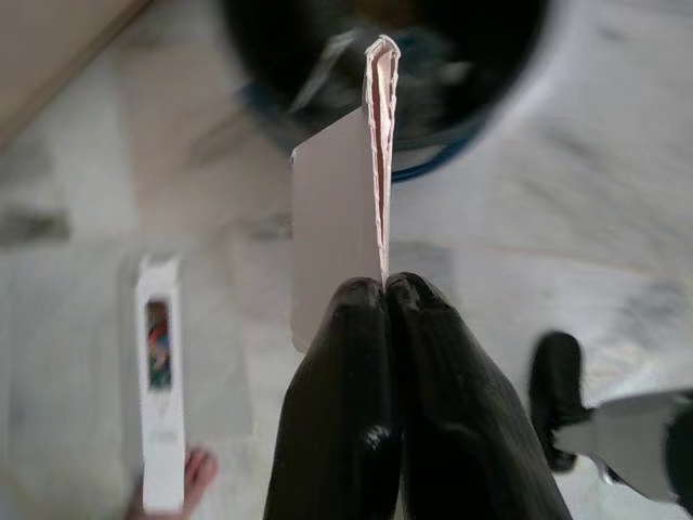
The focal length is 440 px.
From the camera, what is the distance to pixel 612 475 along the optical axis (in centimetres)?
45.5

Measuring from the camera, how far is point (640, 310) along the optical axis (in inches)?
24.55

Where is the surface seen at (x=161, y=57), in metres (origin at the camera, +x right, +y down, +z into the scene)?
(-0.340, -0.369, 0.794)

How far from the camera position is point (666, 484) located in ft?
1.141

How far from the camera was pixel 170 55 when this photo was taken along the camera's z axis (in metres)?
0.794

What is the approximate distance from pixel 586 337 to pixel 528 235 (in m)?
0.168

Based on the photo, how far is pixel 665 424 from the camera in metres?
0.354

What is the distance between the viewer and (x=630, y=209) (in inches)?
24.82

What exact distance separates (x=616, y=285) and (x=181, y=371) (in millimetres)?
644

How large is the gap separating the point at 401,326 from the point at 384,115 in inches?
2.26

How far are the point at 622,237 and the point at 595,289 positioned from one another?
0.085 meters

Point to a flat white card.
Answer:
(338, 222)

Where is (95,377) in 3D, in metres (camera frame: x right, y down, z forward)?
(-0.385, 0.179, 0.666)

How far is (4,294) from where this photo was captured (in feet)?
2.244

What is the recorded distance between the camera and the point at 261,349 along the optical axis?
64.8 centimetres
